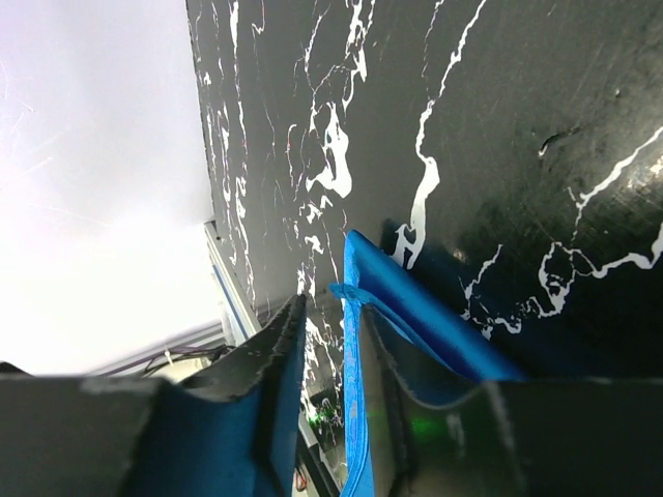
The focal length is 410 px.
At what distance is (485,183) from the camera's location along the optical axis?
107 millimetres

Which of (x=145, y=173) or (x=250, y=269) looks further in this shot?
(x=145, y=173)

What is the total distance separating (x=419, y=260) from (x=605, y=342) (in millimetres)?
65

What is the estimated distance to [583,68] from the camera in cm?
7.7

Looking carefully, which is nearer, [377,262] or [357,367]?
[377,262]

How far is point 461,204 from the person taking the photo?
0.384 ft

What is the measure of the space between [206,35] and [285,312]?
0.252 meters

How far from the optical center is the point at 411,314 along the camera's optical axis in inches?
5.41

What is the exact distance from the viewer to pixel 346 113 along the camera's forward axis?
0.157 meters

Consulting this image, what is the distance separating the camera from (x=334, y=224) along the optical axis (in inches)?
7.78

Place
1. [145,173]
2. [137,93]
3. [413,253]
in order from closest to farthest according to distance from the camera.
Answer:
1. [413,253]
2. [137,93]
3. [145,173]

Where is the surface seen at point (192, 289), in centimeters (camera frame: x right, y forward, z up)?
(-24.2, 68.4, -6.2)

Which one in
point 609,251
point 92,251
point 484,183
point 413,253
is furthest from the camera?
point 92,251

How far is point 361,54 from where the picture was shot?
137mm

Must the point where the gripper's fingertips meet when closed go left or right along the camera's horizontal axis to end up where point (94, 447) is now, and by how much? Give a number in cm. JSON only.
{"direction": "left", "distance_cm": 1.6}

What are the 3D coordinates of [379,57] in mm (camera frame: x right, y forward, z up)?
(14, 129, 62)

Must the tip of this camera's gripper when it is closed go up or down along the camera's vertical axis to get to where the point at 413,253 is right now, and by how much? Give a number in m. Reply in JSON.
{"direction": "up", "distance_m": 0.019}

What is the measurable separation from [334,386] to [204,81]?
0.863ft

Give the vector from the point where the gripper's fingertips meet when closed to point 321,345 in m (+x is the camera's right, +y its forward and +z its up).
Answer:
(-0.008, 0.125, -0.043)

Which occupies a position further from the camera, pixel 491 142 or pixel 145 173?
pixel 145 173

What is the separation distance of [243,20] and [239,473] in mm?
229

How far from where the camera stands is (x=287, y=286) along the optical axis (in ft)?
0.992

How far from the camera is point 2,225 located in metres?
0.437

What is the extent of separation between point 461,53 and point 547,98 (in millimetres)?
27

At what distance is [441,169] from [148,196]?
1.527 feet

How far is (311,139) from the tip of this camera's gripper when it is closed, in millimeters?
85

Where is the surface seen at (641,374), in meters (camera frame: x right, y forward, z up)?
(0.065, 0.085, -0.026)
